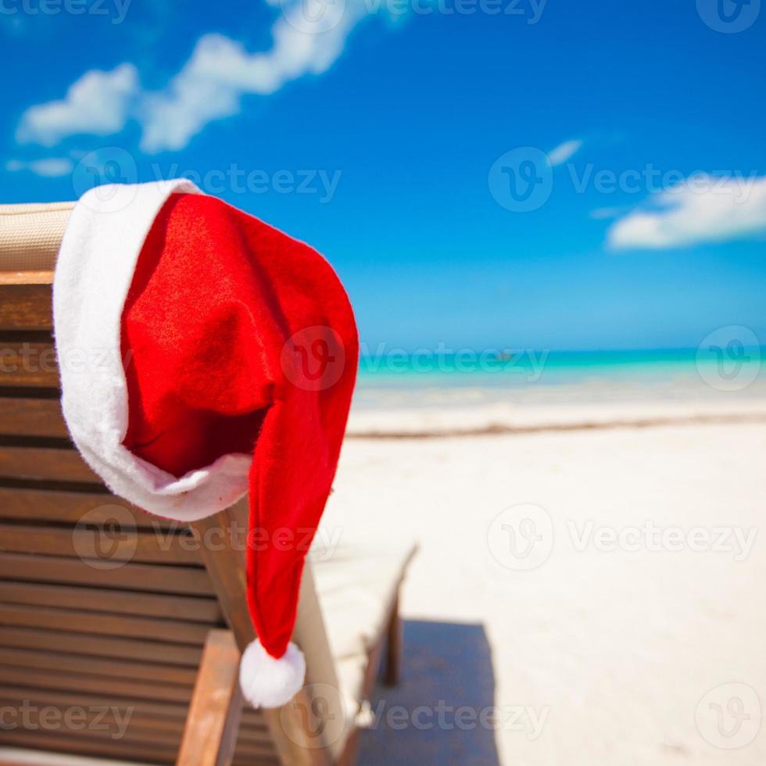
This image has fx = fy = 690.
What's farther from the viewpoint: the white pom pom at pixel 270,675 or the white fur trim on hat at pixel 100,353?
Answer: white pom pom
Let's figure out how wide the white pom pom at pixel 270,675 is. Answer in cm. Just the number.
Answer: 5.9
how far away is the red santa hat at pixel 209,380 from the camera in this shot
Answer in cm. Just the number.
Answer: 48.8
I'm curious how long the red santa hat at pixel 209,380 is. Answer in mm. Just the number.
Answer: 371
